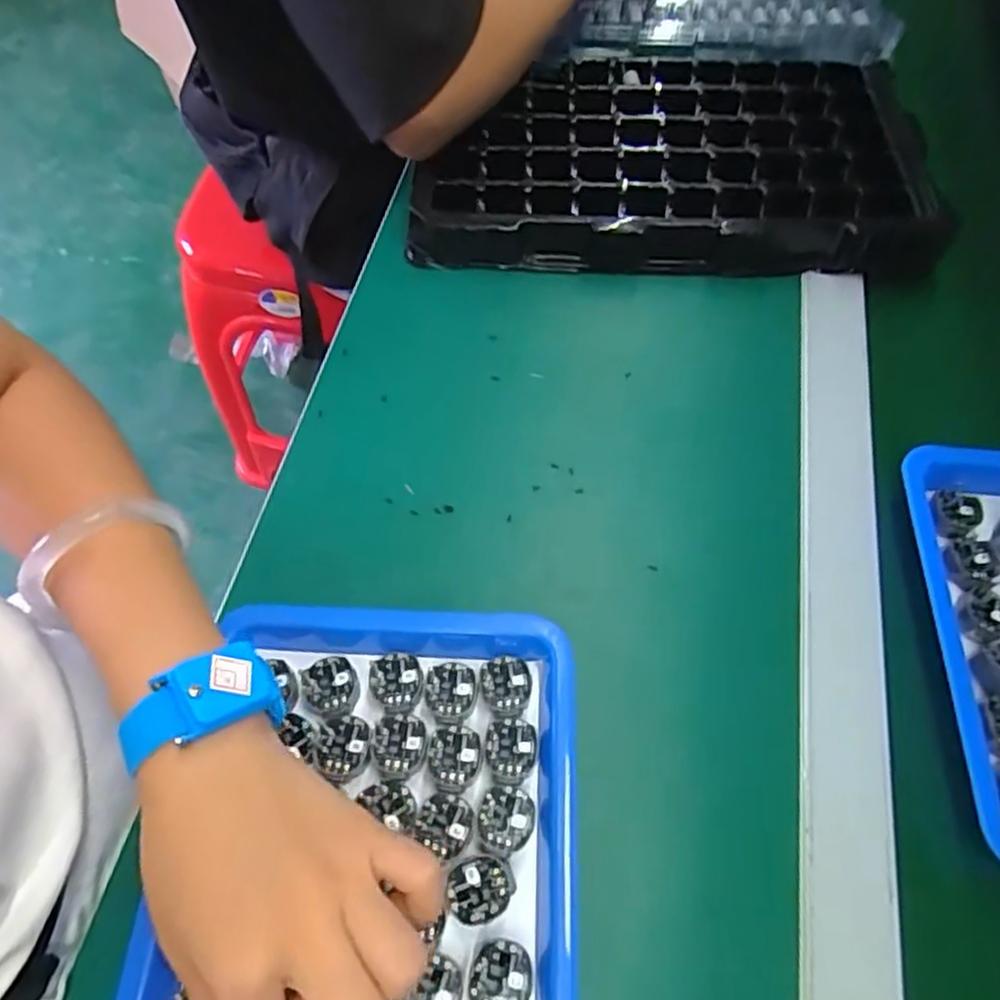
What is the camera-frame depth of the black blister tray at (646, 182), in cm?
51.6
